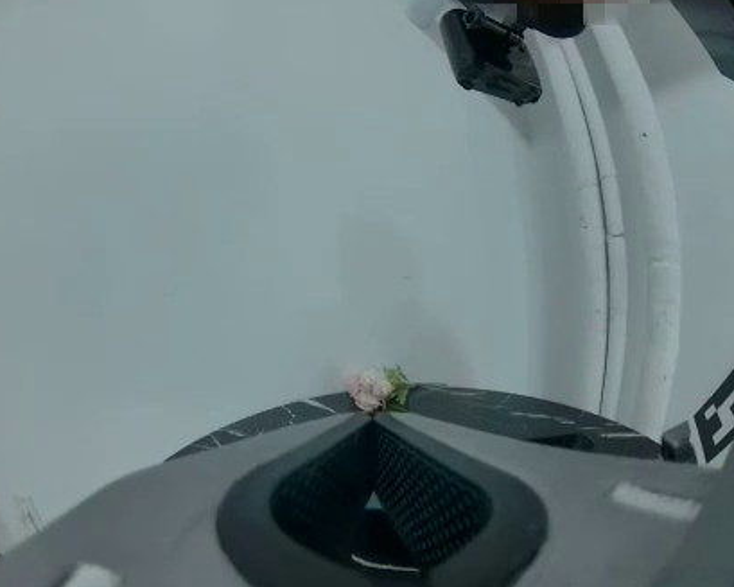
**Camera distance of point 149,203?**
0.483 m

**Estimate the real-world distance between point 192,175 and point 300,271.**
0.336 m

**Find the distance between point 291,128 and the camera.**
0.592 m

**Need to know the nearer one: point 341,69 or point 192,175.**
point 192,175

**how far is it point 291,128 to point 358,38**
0.421 m

**How far is point 341,69 away from point 573,173?**
0.726 m

**what depth is point 573,173 at**
0.612 m

**camera to point 358,38 distance pls**
0.646 m

